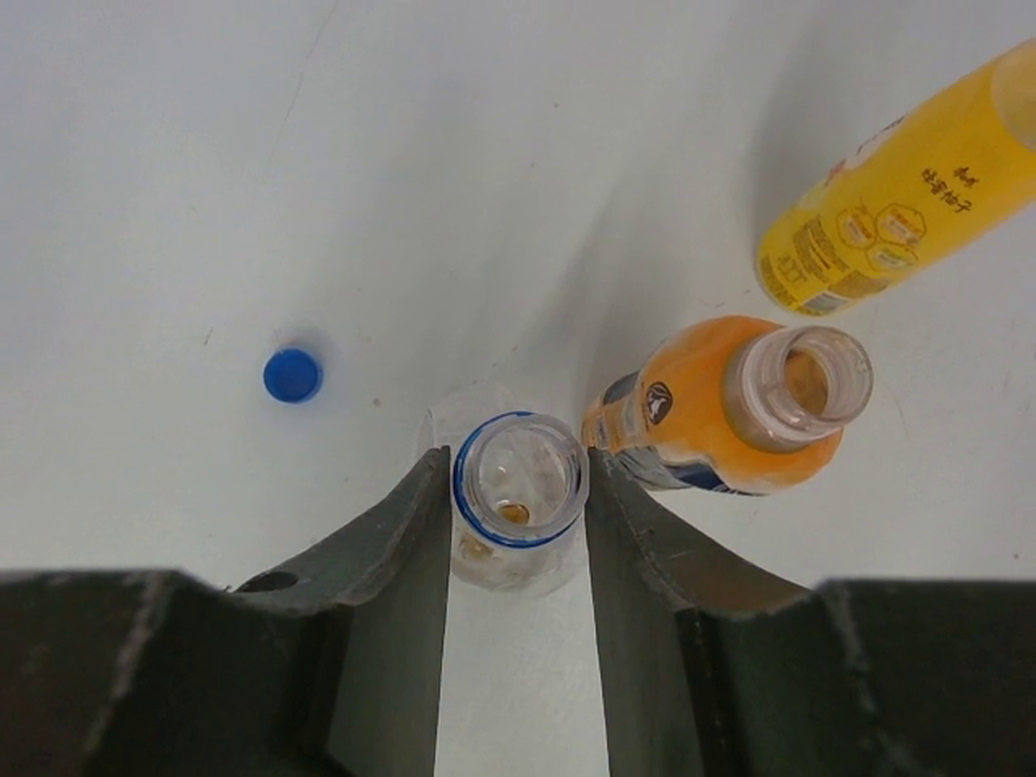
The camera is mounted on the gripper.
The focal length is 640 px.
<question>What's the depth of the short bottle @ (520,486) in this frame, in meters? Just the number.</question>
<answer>0.147</answer>
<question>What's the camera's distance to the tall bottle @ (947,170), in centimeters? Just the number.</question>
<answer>24.3</answer>
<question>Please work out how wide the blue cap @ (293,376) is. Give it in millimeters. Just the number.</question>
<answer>32</answer>
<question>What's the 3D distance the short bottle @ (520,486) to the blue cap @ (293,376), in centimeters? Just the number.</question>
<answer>24.8</answer>
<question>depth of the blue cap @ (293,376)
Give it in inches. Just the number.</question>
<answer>14.0</answer>
